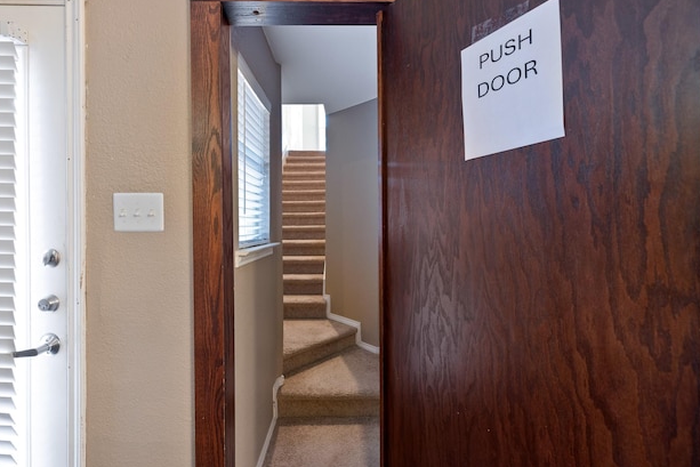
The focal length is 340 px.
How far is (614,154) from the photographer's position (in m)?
0.58

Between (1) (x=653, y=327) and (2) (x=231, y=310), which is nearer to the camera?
(1) (x=653, y=327)

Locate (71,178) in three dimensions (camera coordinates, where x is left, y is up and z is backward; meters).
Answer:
(0.83, 0.16, -1.00)

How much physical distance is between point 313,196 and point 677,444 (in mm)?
4187

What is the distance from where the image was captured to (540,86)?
2.22 feet

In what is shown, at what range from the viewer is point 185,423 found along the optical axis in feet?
3.45

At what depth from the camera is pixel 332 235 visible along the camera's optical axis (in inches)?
135

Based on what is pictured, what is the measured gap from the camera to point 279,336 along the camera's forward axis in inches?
90.9

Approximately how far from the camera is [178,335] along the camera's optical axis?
3.45 ft

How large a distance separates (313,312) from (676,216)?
120 inches

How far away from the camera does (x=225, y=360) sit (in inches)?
42.0

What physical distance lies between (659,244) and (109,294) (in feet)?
4.39

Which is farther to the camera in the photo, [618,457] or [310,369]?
[310,369]

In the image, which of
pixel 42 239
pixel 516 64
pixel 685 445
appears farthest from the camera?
pixel 42 239

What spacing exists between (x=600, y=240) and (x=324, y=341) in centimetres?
239

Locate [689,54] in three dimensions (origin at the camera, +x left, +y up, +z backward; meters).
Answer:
(-0.50, 0.27, -0.50)

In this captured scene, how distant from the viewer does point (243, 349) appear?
59.6 inches

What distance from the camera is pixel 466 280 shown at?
84 cm

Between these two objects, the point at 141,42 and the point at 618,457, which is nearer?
the point at 618,457

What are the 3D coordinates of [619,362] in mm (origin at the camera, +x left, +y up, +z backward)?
(-463, -221, -584)

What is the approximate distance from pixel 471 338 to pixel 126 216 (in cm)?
105

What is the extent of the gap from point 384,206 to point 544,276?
0.55 metres

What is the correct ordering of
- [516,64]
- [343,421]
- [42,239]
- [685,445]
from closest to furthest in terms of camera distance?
[685,445] → [516,64] → [42,239] → [343,421]
